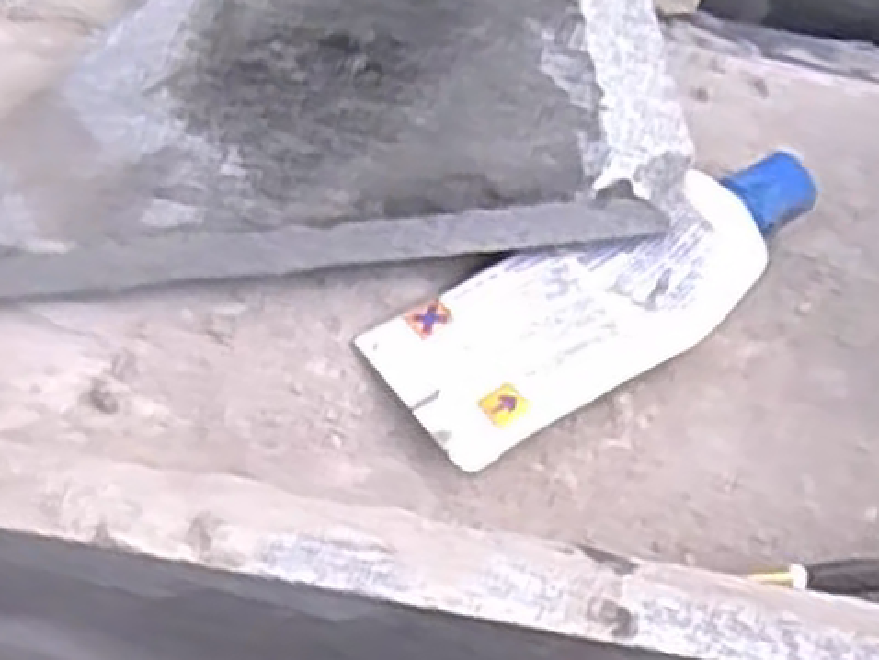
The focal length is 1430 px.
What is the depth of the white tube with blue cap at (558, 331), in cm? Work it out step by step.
Edges: (400, 401), (816, 186)
Physical size ~ 10.8 cm
Size in pixels = sqrt((816 - 400)**2 + (401 - 186)**2) = 468 px
Distance from the camera = focal length * physical size / size in pixels = 1430 * 10.8 / 468 = 33.0 cm
